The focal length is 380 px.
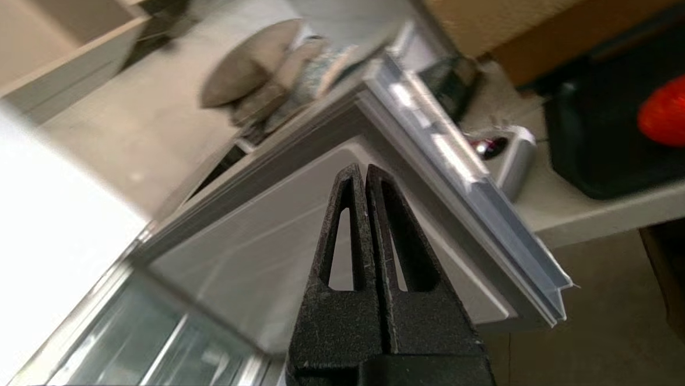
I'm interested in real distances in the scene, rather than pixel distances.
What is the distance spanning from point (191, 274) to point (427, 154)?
1.620 ft

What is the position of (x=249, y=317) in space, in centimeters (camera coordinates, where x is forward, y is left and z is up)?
(71.8, 17.5, -23.3)

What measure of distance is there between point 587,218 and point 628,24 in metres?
0.329

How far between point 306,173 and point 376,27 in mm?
2103

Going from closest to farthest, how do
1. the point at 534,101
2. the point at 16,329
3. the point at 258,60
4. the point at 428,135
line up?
the point at 428,135
the point at 16,329
the point at 534,101
the point at 258,60

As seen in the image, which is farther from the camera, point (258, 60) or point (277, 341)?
point (258, 60)

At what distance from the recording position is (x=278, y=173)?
0.421 meters

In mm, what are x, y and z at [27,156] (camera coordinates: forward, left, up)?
(594, 506, 59)

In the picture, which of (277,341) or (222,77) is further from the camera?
(222,77)

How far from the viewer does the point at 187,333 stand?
750 millimetres

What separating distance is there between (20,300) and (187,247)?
0.236 meters

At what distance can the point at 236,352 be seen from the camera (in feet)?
2.636

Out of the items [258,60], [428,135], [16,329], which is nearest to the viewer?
[428,135]

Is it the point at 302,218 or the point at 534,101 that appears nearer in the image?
the point at 302,218

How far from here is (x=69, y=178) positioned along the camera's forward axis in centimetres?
62.8

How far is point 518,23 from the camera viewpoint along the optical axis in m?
0.601

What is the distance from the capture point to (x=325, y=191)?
0.411 metres

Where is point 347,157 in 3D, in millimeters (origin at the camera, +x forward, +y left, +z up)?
(367, -5, 35)

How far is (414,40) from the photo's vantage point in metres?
1.819

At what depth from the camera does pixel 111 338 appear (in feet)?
2.192

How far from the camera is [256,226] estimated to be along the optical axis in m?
0.500

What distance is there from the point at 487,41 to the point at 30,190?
77.5cm

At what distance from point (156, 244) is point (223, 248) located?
14.8 cm
